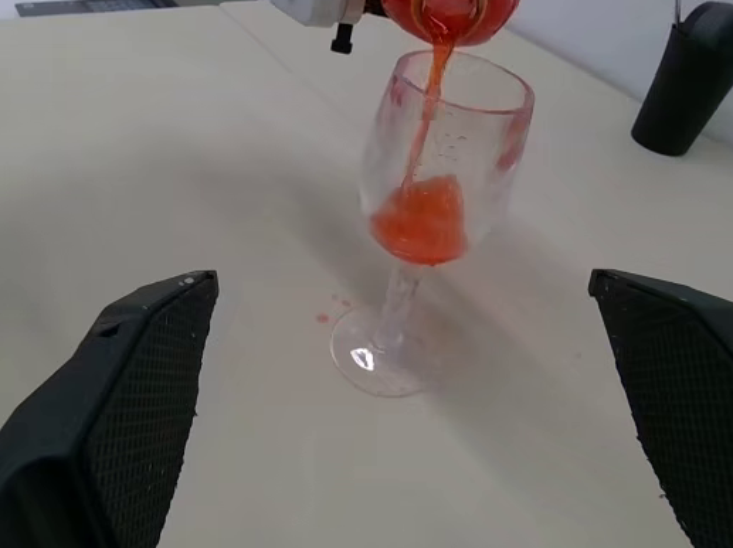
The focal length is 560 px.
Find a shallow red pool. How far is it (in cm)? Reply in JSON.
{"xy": [418, 217], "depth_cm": 24.3}
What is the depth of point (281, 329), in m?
0.335
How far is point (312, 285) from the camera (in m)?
0.367
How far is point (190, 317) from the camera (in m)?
0.090
